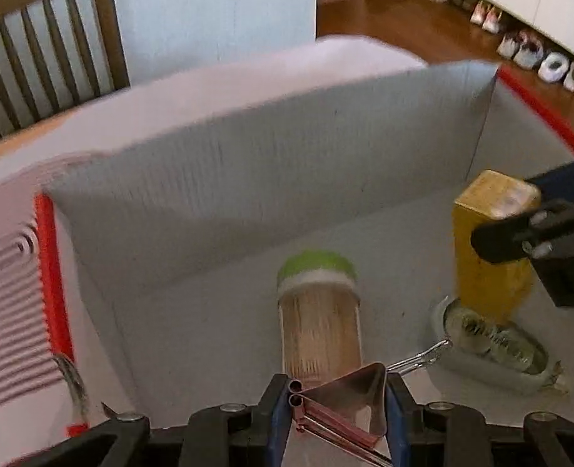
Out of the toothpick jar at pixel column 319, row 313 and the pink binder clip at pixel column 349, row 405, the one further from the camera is the toothpick jar.
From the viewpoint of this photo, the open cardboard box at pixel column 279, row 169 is 27.0 centimeters away.
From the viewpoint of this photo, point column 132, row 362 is 26.4 centimeters away.
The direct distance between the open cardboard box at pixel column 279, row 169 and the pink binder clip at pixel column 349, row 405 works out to 16.4 centimeters.
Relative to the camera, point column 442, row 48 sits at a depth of 201.1 centimeters.
